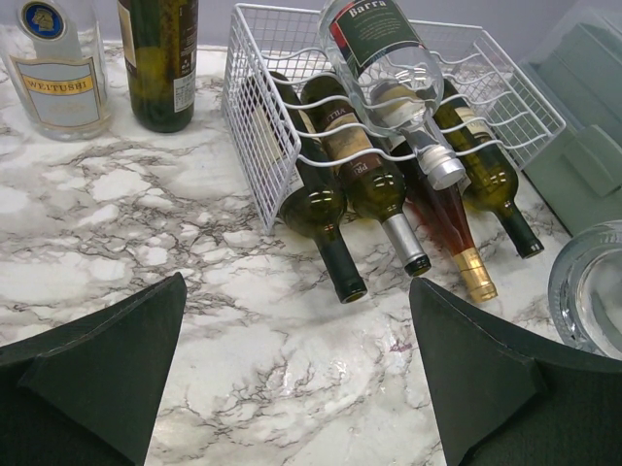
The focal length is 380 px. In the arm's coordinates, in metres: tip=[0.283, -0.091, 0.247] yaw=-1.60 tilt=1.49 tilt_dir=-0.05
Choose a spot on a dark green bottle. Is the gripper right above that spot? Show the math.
Dark green bottle: pixel (158, 28)
Spot straight below the gripper: (234, 407)
Offset right in the image ≈ -0.126 m
Offset up in the image ≈ 0.300 m
Image right, in the arm's axes = (cos(yaw), sin(yaw)) = (cos(-1.60), sin(-1.60)) = (-0.029, -1.000)
Image up, in the arm's axes = (-sin(yaw), cos(yaw)) = (1.000, -0.029)
Move = offset right · image right + offset up · image up = -0.126 · (-0.029, -1.000) + 0.300 · (1.000, -0.029) = (0.304, 0.117) m
Target = tip + move = (0.283, -0.091) + (0.304, 0.117) = (0.587, 0.026) m
Length of the move = √(0.304² + 0.117²) = 0.326 m
Lined up (within 0.02 m)? 0.326 ≥ 0.02, so no
